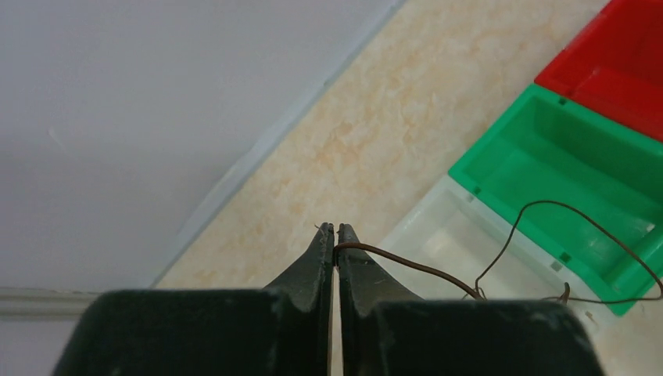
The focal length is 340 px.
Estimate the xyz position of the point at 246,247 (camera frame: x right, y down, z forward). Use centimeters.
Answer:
(-14.1, 9.2, 52.8)

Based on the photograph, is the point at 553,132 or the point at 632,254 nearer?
the point at 632,254

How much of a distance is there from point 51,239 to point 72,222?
3.6 cm

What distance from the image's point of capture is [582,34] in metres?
0.316

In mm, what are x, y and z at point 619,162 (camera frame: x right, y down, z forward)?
(257, -23, 303)

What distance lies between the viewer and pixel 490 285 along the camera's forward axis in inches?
13.92

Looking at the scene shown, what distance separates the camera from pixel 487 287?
355 millimetres

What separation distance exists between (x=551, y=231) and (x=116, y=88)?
519 mm

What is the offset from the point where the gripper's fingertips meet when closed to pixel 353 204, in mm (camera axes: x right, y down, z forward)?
(23, 4, 315)

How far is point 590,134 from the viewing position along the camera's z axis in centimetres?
30.2

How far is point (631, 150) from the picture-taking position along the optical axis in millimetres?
279

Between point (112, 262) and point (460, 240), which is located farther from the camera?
point (112, 262)

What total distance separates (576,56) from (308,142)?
1.166 feet

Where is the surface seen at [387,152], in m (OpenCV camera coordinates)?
(0.069, -0.049, 0.466)

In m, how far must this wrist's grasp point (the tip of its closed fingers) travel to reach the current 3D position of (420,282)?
0.271

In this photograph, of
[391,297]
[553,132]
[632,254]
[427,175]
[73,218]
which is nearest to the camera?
[391,297]

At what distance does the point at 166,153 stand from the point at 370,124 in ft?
0.999

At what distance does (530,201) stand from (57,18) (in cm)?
52.5

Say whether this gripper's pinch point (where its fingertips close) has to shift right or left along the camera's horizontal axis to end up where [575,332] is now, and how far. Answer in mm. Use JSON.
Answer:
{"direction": "right", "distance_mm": 22}

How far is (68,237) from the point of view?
48.7cm

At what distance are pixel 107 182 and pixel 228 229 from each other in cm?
18.5

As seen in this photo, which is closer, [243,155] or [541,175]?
[541,175]

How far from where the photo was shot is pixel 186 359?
0.030 meters

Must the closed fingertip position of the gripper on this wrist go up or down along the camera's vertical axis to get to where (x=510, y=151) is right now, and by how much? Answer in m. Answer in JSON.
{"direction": "up", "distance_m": 0.060}

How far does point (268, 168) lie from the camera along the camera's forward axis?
0.560 meters

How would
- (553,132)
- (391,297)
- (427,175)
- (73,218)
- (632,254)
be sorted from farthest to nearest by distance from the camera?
(73,218)
(427,175)
(553,132)
(632,254)
(391,297)

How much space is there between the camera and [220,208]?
58.4 cm
